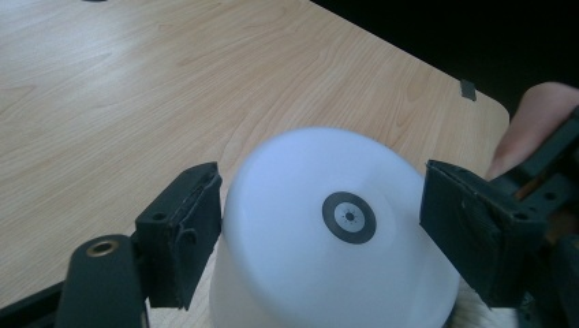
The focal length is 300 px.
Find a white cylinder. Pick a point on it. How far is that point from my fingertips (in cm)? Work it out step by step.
Where the fingertips would meet: at (316, 181), depth ≈ 11.2 cm
White cylinder: at (332, 263), depth ≈ 8.9 cm
Forward = object depth - fingertip depth = 8.9 - 11.2 = -2.3 cm
Right of the fingertips ≈ 0.3 cm
Down from the fingertips ≈ 2.3 cm
Distance = sqrt(forward^2 + right^2 + down^2) = sqrt((-2.3)^2 + 0.3^2 + 2.3^2) = 3.3 cm
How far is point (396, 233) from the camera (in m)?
0.101
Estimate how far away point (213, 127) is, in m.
0.261
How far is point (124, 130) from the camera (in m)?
0.236
